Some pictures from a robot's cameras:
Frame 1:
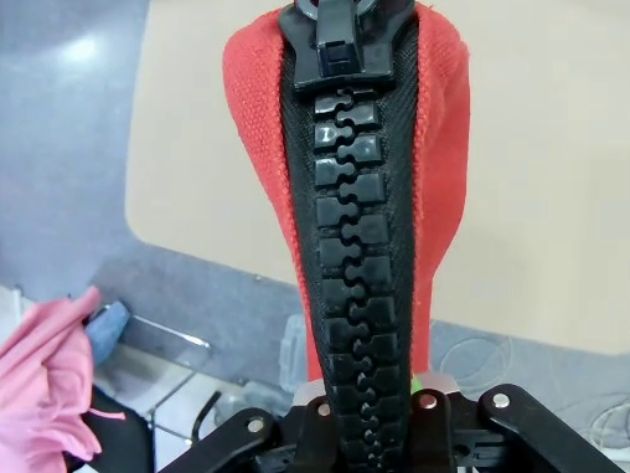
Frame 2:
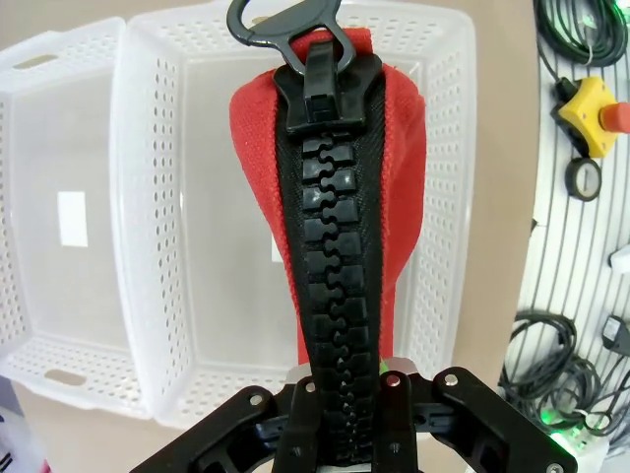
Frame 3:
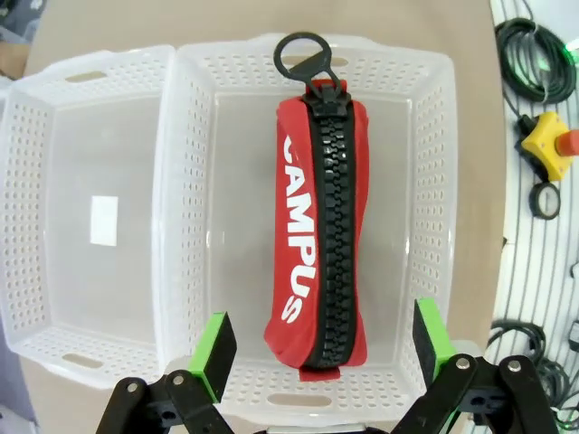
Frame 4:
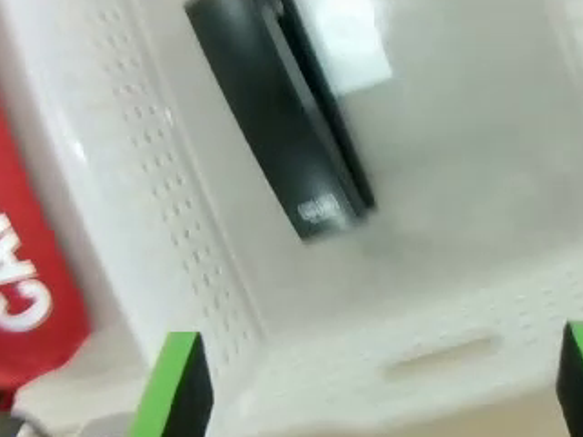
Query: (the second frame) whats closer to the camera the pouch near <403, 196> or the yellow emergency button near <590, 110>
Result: The pouch.
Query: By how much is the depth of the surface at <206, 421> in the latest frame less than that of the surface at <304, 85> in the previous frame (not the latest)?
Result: 0.140 metres.
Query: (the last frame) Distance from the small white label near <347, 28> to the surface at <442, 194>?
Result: 0.086 metres.
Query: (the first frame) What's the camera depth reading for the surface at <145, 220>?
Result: 0.484 metres.
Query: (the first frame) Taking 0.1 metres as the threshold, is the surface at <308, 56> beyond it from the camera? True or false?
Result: False.
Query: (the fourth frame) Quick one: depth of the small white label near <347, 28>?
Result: 0.282 metres.
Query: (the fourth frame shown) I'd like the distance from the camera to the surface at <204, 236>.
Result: 0.315 metres.
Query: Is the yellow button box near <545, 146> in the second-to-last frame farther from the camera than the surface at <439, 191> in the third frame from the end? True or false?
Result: True.
